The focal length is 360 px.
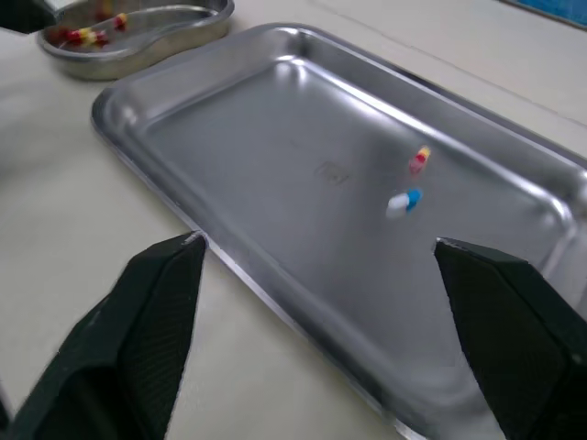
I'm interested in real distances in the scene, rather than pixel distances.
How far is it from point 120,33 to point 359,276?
13.05 inches

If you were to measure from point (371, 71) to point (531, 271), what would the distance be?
254mm

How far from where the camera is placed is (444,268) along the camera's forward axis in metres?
0.100

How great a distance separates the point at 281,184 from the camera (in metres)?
0.229

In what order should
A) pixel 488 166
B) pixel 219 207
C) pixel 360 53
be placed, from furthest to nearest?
pixel 360 53 → pixel 488 166 → pixel 219 207

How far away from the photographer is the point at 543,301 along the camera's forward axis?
6.4 centimetres

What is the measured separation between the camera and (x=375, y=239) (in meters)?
0.206

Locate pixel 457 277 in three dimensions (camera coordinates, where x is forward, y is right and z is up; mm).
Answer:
(91, 42, -14)

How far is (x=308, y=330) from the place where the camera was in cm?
14.8

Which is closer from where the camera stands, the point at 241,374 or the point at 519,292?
the point at 519,292

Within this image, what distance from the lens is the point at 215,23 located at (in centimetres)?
31.6

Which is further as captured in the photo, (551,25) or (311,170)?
(551,25)

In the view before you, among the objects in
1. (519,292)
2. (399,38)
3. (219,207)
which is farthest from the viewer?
(399,38)

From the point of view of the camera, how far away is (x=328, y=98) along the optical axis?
0.949 feet

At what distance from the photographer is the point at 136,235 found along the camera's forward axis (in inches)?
8.00

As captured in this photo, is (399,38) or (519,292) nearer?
(519,292)

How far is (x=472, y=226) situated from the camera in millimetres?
216

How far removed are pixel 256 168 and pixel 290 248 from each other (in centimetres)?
6.7

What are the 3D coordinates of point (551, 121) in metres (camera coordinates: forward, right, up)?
(0.288, 0.212, 0.085)

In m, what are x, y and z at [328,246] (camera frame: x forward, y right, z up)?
(0.202, 0.020, -0.012)

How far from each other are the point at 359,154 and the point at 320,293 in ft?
0.371

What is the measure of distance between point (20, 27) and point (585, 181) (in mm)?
346
